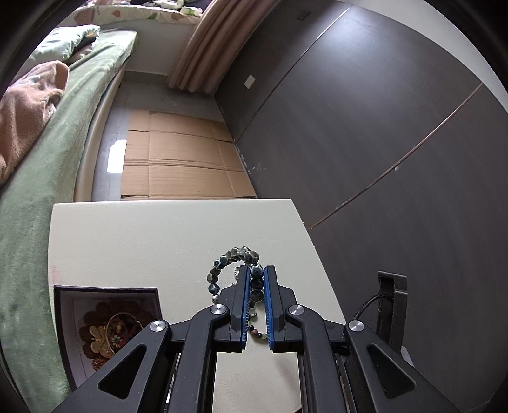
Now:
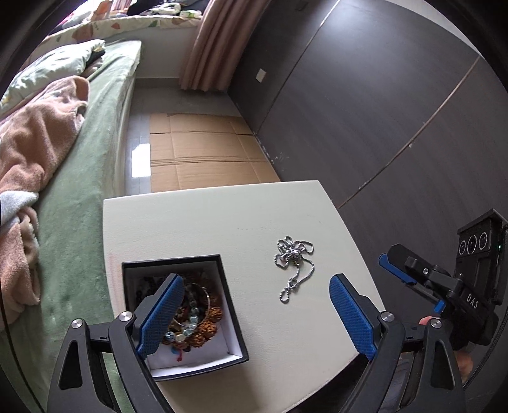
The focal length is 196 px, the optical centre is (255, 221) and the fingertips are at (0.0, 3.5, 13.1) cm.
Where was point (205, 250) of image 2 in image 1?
[150, 274]
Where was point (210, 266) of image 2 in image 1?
[148, 298]
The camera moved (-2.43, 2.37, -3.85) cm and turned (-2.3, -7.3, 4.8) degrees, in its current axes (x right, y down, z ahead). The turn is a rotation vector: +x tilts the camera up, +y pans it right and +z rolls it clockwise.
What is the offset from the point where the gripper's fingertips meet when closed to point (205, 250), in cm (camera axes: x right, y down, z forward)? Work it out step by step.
Same point in image 1: (150, 274)
Lens distortion: too large to triangulate
Estimated depth ≈ 25.8 cm
Right of the camera ≈ -6.8 cm
Down from the camera ≈ 4.0 cm
From the fingertips = (right, down, depth) − fingertips = (-6.8, 4.0, 25.8) − (0.0, 3.5, 13.1) = (-6.8, 0.5, 12.7) cm
Would closing now pinch that exact spot? no
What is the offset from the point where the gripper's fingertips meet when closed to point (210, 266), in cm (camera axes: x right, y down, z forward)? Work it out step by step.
Same point in image 1: (148, 298)
Lens distortion: too large to triangulate
Estimated depth ≈ 20.2 cm
Right of the camera ≈ -4.8 cm
Down from the camera ≈ 4.9 cm
From the fingertips = (right, down, depth) − fingertips = (-4.8, 4.9, 20.2) − (0.0, 3.5, 13.1) = (-4.8, 1.4, 7.1) cm
Would closing now pinch that exact spot? no
